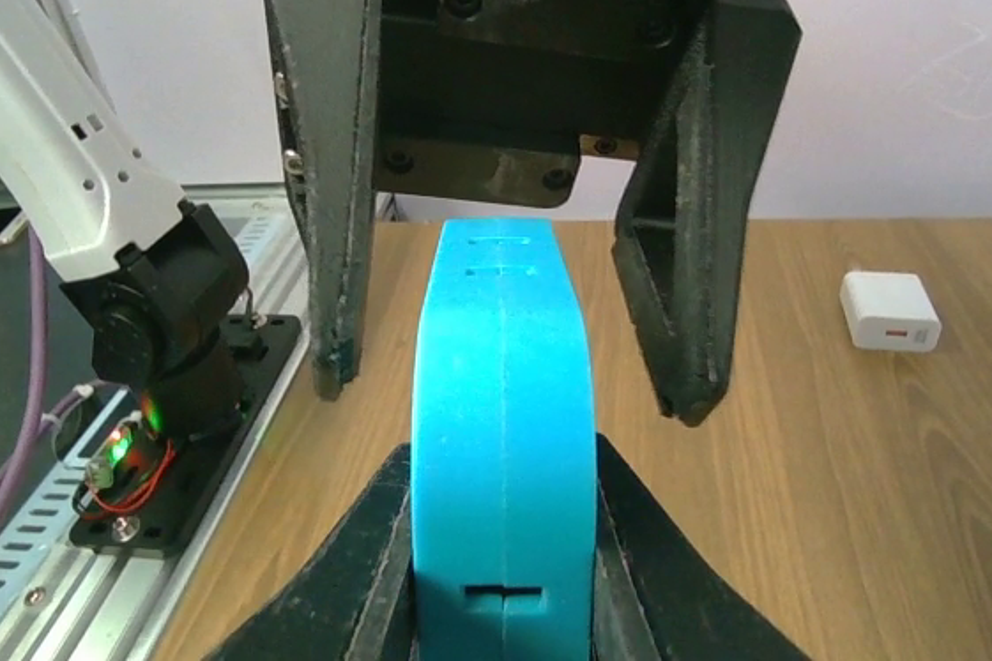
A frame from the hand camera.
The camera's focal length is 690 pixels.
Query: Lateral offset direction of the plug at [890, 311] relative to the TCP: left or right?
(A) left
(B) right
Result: (B) right
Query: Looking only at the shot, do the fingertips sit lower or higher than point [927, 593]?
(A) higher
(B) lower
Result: (A) higher
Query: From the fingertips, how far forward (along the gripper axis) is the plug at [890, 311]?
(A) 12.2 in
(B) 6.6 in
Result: (A) 12.2 in
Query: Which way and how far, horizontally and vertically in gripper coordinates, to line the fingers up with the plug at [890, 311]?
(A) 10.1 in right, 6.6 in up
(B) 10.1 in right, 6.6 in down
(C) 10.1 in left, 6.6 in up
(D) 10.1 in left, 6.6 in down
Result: (B) 10.1 in right, 6.6 in down
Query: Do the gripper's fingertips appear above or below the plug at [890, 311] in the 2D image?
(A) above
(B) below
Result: (B) below
